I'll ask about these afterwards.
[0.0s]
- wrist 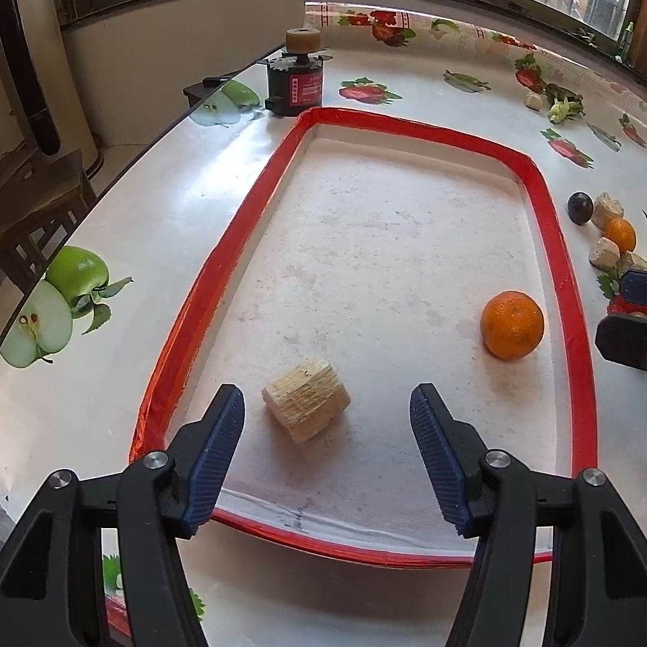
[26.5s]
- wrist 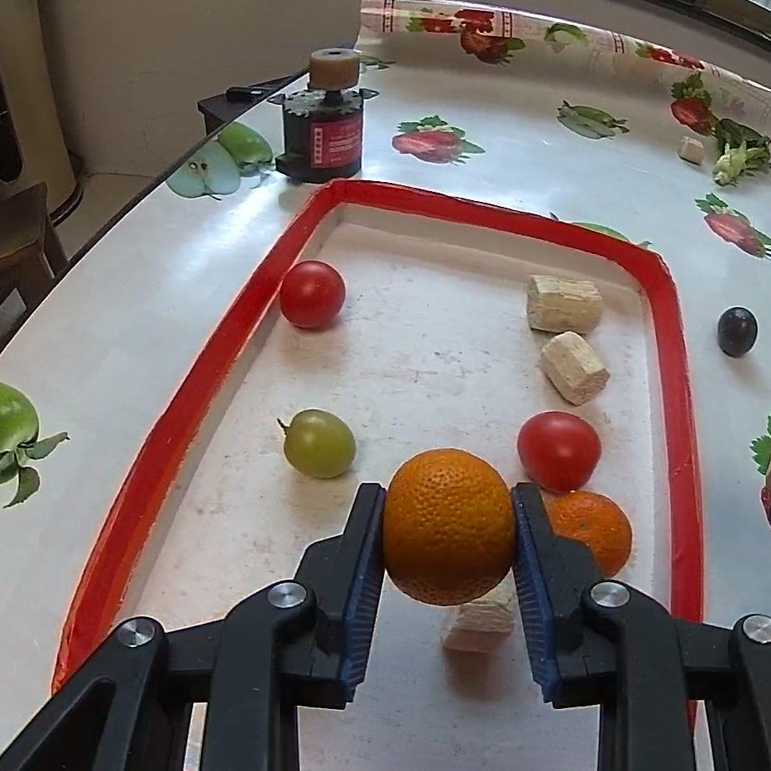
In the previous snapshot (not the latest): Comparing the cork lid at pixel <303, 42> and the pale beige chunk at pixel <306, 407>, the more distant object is the cork lid.
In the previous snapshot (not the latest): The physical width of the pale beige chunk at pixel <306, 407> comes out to 3cm.
